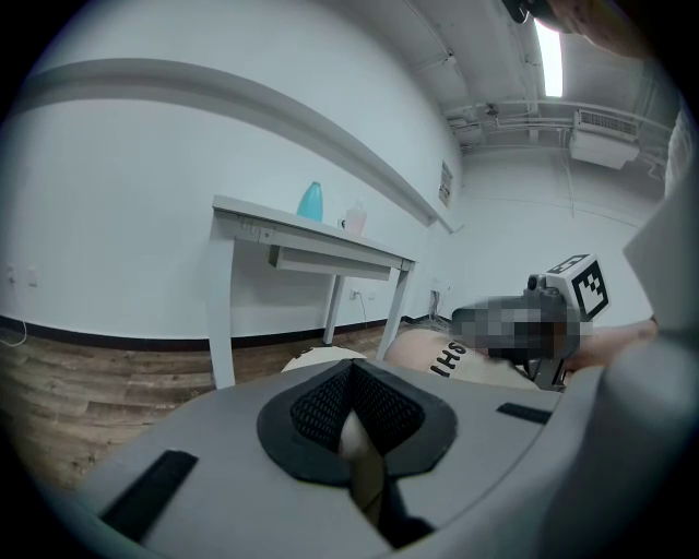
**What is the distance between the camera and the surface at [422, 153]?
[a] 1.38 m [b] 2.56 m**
a

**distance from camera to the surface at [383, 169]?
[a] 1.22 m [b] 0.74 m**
a

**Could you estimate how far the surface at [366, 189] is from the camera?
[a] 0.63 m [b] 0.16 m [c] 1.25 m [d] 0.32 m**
c

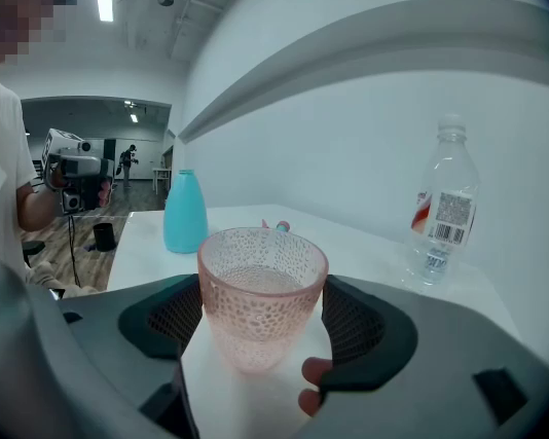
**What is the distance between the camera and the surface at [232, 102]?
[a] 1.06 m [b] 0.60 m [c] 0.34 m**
a

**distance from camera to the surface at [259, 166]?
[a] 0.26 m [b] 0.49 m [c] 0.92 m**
c

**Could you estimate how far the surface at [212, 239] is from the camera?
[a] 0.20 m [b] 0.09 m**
b

